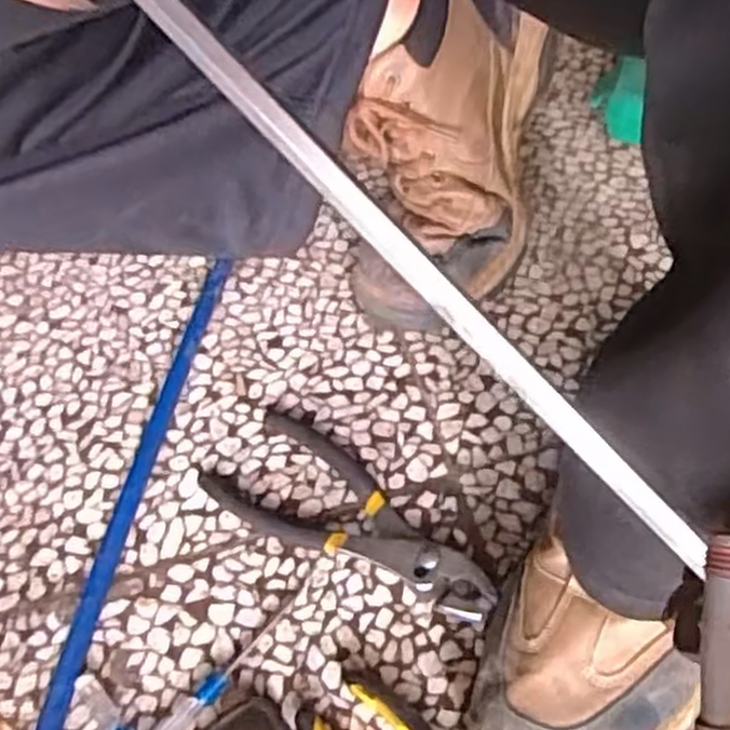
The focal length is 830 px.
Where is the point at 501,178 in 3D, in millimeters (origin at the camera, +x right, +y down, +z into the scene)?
(92, -119, 563)

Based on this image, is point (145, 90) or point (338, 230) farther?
point (338, 230)

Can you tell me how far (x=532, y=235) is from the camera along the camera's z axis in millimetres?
616

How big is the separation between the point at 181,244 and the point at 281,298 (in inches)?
3.66

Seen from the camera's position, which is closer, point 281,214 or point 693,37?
point 693,37

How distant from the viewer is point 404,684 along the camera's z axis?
411mm

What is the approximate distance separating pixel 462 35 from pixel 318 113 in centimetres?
10.1

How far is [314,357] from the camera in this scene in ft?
1.894

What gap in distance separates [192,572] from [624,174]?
436mm

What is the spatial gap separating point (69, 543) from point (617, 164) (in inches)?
18.78

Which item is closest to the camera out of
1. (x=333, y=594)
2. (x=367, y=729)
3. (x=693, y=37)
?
(x=693, y=37)

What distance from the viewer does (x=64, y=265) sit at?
2.220 ft

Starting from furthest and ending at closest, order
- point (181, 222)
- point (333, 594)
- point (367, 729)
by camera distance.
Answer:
point (181, 222) > point (333, 594) > point (367, 729)

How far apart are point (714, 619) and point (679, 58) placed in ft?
0.520

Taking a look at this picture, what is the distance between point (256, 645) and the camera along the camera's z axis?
1.448 ft

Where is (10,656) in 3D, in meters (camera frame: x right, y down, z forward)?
(-0.190, 0.160, 0.466)

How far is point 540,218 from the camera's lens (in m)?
0.628

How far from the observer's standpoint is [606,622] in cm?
35.2

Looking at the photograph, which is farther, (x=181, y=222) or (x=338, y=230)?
(x=338, y=230)

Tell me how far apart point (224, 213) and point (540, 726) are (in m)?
0.350

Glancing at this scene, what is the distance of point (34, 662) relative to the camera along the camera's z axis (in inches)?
18.16

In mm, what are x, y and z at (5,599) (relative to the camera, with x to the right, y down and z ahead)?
(-201, 135, 492)

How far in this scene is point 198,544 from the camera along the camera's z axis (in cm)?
49.3
